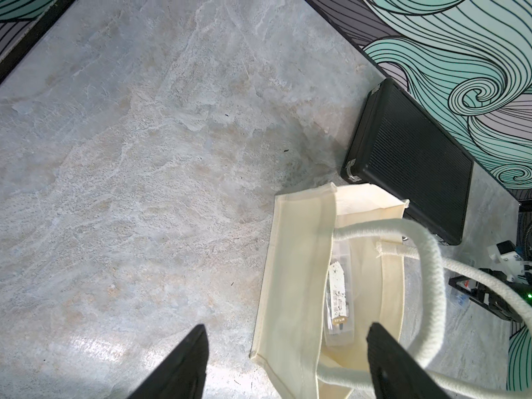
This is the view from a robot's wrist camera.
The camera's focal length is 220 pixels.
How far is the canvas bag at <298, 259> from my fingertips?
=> 18.6 centimeters.
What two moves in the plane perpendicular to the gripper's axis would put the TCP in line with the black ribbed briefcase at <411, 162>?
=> 24.7 centimeters to the right, then 4.4 centimeters down.
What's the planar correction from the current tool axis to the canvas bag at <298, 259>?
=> 1.3 centimeters to the right, then 9.7 centimeters down.
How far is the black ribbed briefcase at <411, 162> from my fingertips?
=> 44.7 centimeters.
